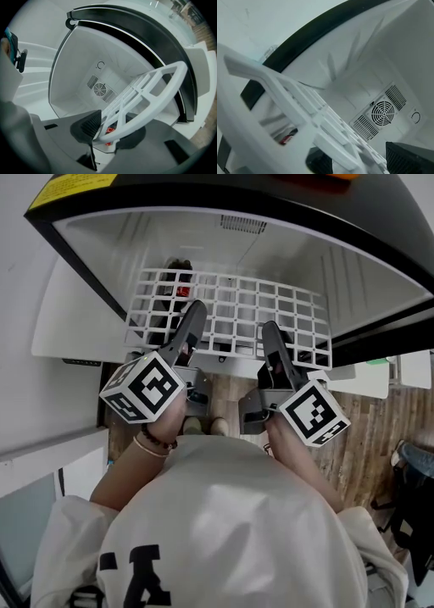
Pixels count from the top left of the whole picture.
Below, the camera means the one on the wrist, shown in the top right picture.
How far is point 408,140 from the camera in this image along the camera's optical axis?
0.760 ft

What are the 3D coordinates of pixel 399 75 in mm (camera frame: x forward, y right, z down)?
(253, 239, -43)

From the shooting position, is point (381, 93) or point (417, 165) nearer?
point (417, 165)

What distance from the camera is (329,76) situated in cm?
18.3

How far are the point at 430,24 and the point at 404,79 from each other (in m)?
0.203

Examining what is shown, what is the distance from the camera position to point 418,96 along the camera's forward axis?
22.4 centimetres

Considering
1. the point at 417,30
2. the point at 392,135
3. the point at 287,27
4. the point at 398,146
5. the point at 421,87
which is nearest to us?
the point at 398,146

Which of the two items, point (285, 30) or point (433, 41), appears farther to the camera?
point (285, 30)

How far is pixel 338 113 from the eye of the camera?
280mm

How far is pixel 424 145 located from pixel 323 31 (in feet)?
1.300

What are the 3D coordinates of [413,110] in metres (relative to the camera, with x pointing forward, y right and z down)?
(0.239, 0.307, 0.084)

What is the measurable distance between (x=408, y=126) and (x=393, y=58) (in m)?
0.252

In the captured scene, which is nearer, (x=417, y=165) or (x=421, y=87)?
(x=417, y=165)

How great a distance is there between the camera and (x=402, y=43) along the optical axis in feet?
0.558

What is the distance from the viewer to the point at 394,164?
53 millimetres

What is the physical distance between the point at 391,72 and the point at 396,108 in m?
0.125

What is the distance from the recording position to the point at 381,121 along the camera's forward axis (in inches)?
10.07

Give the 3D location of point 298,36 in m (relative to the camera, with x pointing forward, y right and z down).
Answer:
(0.082, -0.025, -0.043)

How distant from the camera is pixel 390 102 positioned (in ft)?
0.832

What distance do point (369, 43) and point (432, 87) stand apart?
212 mm

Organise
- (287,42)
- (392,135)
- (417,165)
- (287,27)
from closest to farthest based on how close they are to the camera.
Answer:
(417,165), (287,42), (392,135), (287,27)

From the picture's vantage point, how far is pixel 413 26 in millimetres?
119

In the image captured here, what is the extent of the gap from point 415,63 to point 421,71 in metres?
0.029
